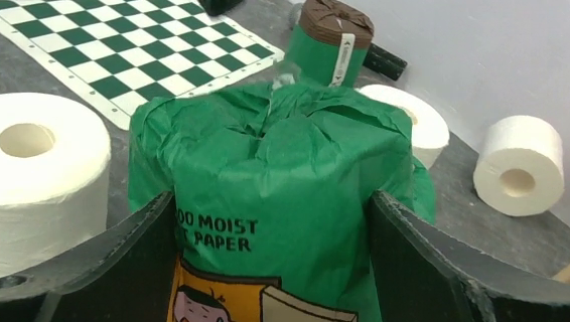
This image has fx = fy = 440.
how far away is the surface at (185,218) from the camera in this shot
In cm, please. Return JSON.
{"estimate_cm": 12.8}
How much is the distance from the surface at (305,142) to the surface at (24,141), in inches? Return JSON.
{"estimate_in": 9.8}
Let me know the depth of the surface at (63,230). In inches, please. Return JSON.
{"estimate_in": 11.3}
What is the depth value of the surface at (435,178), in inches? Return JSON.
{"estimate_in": 23.2}
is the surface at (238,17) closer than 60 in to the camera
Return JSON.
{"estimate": true}
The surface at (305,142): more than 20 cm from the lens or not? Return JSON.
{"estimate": false}
